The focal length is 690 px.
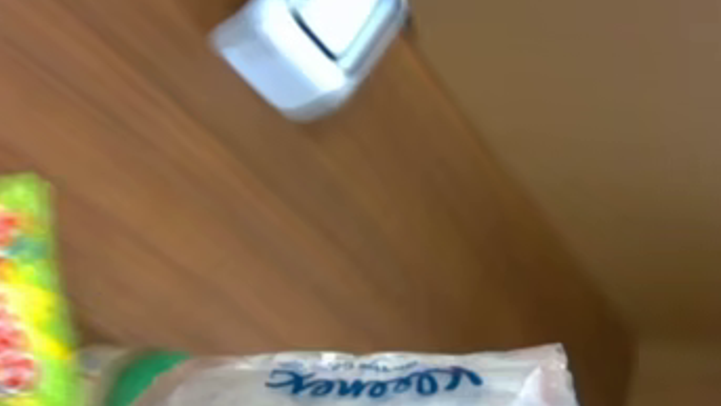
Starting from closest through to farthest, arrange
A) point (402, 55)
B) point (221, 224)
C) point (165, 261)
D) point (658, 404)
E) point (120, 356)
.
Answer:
point (120, 356) → point (165, 261) → point (221, 224) → point (402, 55) → point (658, 404)

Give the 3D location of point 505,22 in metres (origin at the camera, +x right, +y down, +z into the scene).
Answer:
(0.132, -0.163, 0.635)

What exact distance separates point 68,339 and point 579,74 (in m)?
0.497

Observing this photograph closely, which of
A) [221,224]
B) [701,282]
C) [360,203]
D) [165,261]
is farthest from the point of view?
[701,282]

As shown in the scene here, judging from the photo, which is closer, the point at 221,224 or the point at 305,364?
the point at 305,364

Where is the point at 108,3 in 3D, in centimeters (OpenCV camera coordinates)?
(-16.8, -13.2, 47.1)

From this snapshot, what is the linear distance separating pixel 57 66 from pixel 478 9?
0.367 metres

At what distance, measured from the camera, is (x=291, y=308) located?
0.549 metres

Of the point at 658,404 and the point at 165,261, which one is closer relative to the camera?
the point at 165,261

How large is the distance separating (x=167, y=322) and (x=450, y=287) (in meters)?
0.331

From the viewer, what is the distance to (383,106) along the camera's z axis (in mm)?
661

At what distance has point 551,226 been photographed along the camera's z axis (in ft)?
2.849

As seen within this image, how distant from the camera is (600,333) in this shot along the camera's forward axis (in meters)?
0.946

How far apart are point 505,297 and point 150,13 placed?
19.25 inches

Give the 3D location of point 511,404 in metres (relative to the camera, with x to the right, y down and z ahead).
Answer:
(0.016, 0.021, 0.068)

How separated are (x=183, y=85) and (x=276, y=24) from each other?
0.080 m

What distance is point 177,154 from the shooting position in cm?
49.4

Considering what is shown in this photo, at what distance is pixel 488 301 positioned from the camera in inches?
29.66

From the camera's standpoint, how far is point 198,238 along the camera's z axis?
19.51 inches

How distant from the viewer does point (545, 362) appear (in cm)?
7.7

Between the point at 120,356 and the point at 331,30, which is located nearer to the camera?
the point at 120,356

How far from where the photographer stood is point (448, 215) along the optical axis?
718 millimetres

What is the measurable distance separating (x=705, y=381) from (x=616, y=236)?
0.304 metres
